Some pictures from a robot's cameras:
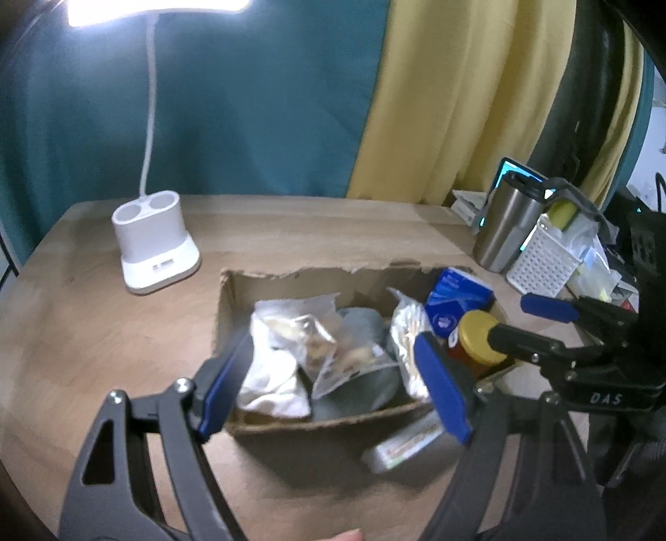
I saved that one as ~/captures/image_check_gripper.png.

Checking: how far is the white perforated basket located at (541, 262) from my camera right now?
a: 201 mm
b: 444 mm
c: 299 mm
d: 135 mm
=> c
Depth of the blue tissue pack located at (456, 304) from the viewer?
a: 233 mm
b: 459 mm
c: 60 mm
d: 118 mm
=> a
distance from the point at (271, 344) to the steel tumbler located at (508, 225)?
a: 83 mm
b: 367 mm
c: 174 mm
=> b
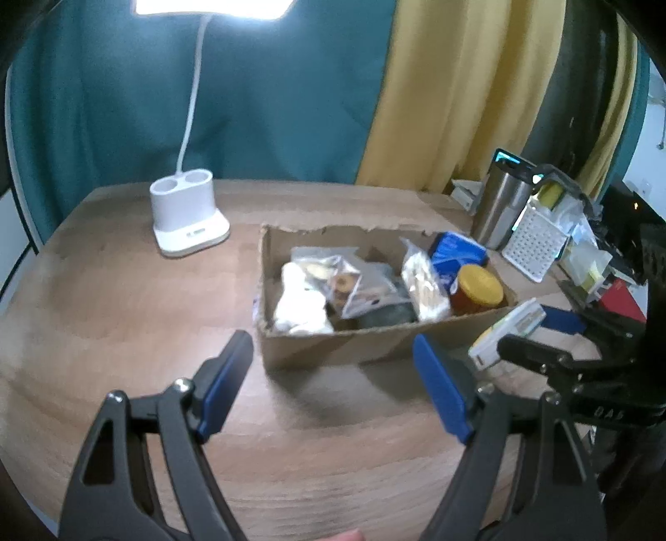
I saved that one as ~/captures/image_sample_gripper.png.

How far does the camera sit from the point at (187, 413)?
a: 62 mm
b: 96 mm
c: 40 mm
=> a
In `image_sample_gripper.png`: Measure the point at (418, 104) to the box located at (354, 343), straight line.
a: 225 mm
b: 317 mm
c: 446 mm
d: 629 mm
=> c
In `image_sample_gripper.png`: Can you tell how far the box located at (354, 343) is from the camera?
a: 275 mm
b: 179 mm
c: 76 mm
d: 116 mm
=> b
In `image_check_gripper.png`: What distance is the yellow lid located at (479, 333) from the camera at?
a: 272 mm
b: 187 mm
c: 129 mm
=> b
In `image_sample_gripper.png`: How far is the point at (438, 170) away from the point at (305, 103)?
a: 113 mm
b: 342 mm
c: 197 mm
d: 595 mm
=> b
